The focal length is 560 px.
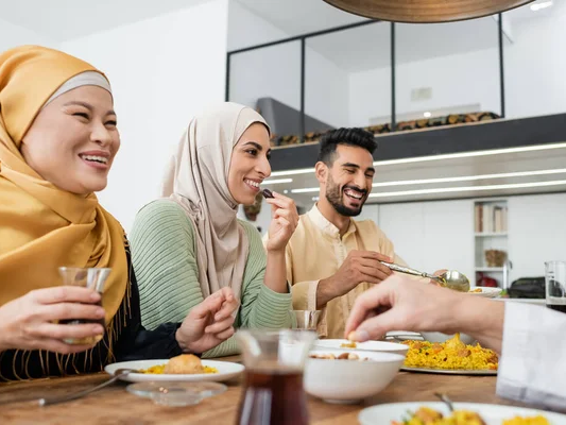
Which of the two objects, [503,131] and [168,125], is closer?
[503,131]

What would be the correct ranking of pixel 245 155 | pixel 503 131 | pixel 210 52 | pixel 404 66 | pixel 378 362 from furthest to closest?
pixel 404 66 → pixel 210 52 → pixel 503 131 → pixel 245 155 → pixel 378 362

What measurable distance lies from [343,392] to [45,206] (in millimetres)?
807

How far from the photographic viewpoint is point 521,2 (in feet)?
4.97

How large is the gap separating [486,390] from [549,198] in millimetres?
6413

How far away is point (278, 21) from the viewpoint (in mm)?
7533

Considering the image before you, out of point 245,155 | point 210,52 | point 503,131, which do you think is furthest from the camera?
point 210,52

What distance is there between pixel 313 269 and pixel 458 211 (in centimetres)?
498

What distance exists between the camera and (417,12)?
1596 millimetres

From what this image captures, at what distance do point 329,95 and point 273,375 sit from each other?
27.6 ft

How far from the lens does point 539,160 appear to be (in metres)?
5.25

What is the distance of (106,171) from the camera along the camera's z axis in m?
1.36

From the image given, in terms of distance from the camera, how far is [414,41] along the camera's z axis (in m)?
7.93

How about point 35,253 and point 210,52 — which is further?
point 210,52

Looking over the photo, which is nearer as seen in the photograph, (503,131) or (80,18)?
(503,131)

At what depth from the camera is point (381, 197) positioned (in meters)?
7.54

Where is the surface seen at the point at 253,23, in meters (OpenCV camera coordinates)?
(-0.38, -2.44, 7.28)

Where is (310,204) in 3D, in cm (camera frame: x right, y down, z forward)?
(40, -12, 816)

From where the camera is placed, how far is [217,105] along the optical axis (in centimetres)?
215

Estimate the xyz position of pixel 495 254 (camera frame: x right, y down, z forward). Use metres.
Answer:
(2.72, 0.54, 7.16)

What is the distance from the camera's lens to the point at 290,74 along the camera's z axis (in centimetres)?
783

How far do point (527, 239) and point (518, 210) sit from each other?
371 millimetres

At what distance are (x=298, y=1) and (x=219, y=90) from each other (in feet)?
5.00
